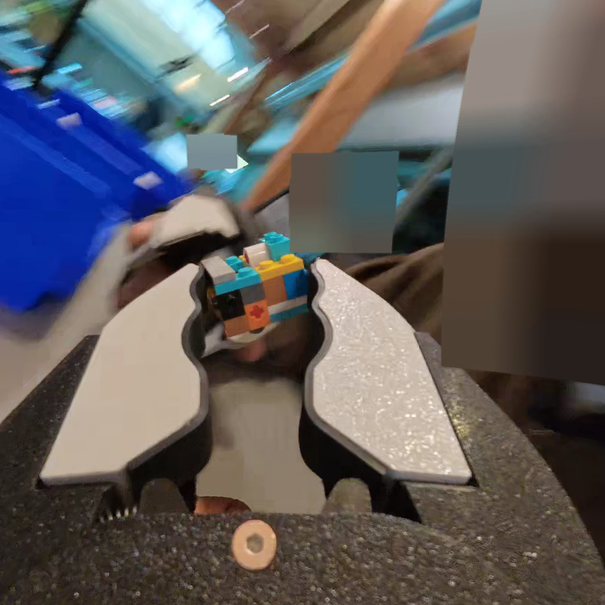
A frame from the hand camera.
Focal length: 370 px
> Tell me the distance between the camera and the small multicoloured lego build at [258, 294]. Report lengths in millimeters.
124mm
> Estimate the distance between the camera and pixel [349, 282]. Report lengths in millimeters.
116mm
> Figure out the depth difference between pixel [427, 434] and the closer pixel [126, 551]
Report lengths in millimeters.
26mm
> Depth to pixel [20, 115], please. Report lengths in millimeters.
333mm
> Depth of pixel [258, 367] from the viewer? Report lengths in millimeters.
455mm
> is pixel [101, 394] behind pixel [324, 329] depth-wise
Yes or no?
no
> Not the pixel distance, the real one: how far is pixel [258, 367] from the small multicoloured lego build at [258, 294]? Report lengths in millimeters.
344mm
